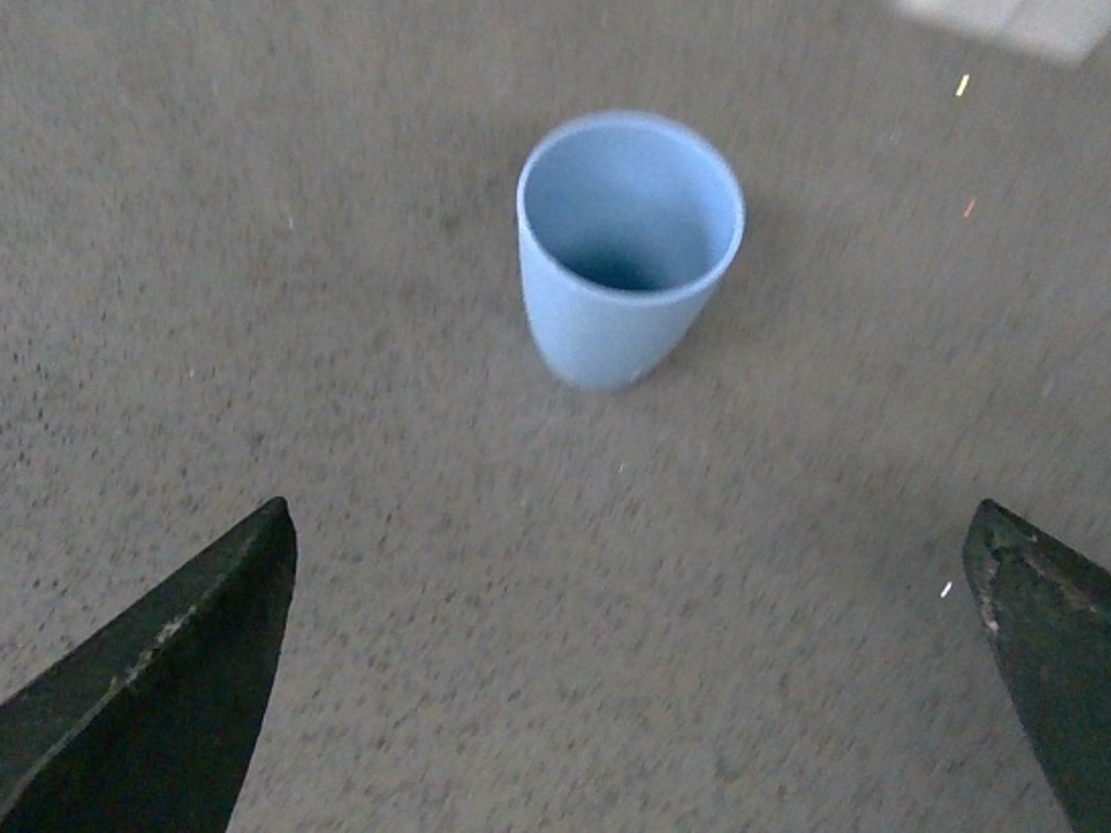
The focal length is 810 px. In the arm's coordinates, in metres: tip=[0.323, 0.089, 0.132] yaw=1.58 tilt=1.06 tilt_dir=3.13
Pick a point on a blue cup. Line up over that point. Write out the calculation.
Blue cup: pixel (631, 209)
Spot straight below the gripper: (541, 731)
Offset right in the image ≈ 0.032 m
Offset up in the image ≈ 0.190 m
Image right, in the arm's axes = (cos(yaw), sin(yaw)) = (cos(1.58), sin(1.58)) = (-0.009, 1.000)
Image up, in the arm's axes = (-sin(yaw), cos(yaw)) = (-1.000, -0.009)
Move = offset right × image right + offset up × image up = 0.032 × (-0.009, 1.000) + 0.190 × (-1.000, -0.009) = (-0.190, 0.030) m
Goal = tip + move = (0.323, 0.089) + (-0.190, 0.030) = (0.133, 0.119) m
Length of the move = √((-0.190)² + 0.030²) = 0.192 m
Lined up already (within 0.02 m)? 0.192 ≥ 0.02, so no
